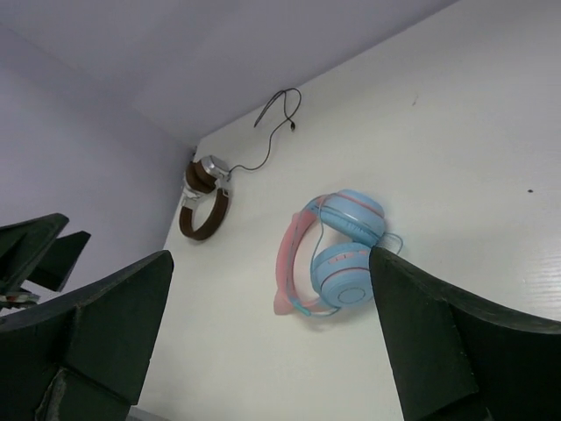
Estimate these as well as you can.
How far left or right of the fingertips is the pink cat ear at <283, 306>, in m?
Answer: Right: 0.008 metres.
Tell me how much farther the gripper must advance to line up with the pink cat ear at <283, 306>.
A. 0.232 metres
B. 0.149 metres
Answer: B. 0.149 metres
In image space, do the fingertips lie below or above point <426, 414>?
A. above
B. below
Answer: A. above
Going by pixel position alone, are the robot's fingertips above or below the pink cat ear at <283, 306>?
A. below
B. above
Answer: B. above
